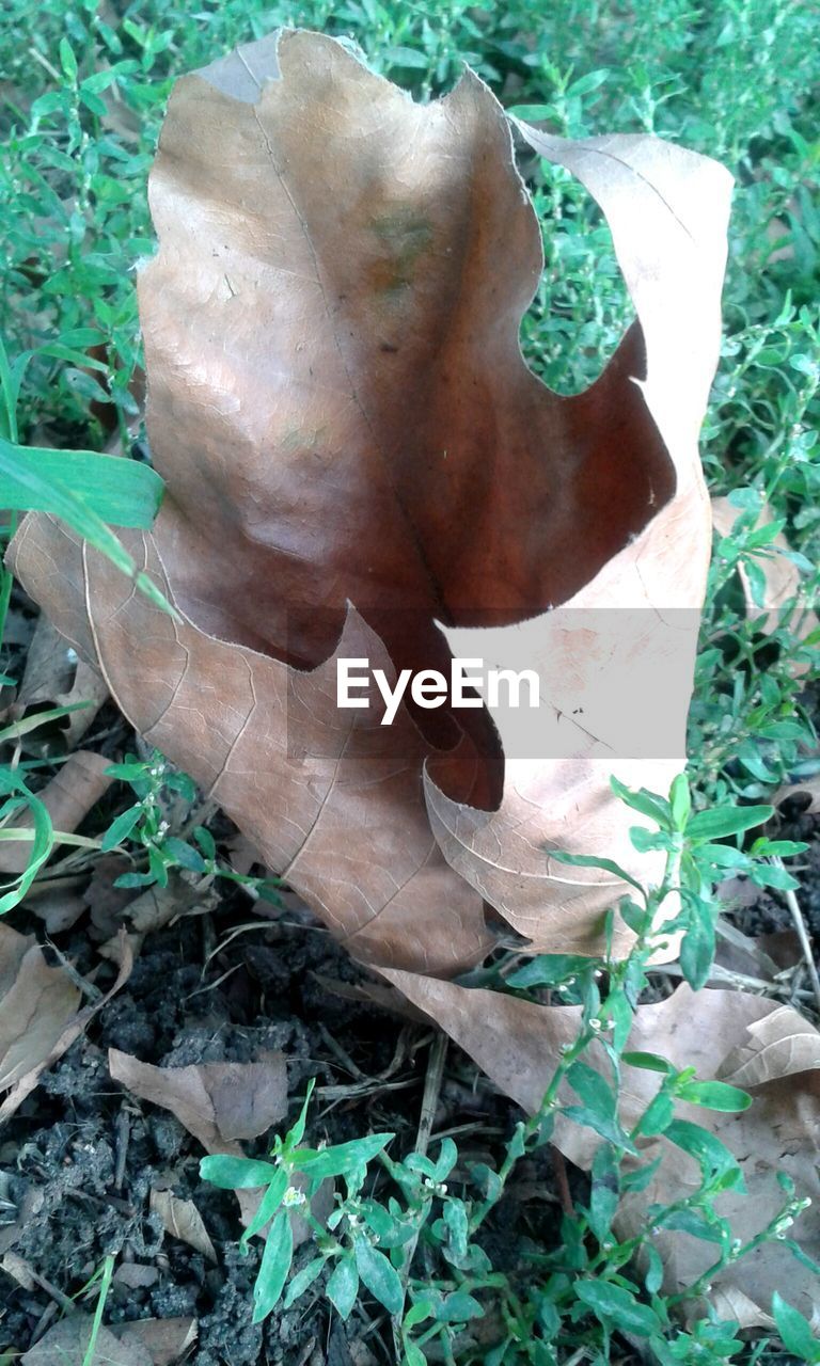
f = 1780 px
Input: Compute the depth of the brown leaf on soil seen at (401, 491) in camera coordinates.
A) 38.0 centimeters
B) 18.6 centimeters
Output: A
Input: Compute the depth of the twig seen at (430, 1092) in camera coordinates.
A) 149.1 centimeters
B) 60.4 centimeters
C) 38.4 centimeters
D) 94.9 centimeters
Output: C
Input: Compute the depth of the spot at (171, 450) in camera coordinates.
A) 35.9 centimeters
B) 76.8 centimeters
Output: A
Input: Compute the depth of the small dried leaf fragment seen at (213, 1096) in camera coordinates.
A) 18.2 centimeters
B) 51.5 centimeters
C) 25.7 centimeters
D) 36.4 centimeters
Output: D
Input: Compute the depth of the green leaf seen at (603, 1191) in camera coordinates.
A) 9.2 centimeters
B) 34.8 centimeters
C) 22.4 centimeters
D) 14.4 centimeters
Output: B
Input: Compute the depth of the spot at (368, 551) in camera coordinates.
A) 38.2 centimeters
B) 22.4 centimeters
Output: A
